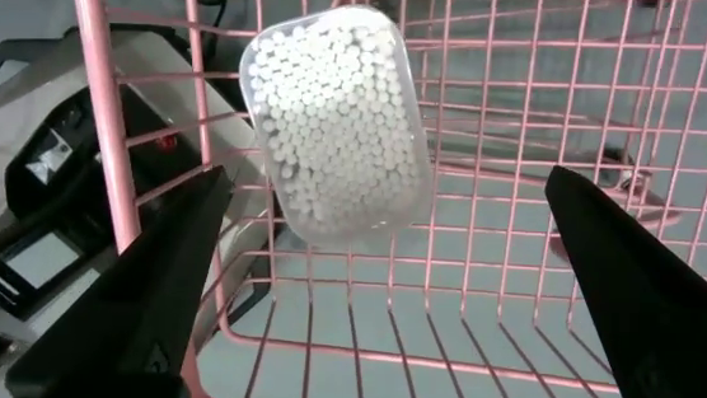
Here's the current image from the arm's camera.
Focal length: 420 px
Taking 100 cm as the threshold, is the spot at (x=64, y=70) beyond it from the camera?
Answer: no
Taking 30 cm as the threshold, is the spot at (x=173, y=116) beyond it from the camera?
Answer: yes
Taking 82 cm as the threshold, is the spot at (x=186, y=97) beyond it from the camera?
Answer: no
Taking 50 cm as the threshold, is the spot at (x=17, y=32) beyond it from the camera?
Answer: yes
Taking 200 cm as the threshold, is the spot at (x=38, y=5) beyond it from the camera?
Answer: no
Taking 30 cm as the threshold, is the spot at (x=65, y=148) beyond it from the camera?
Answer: yes
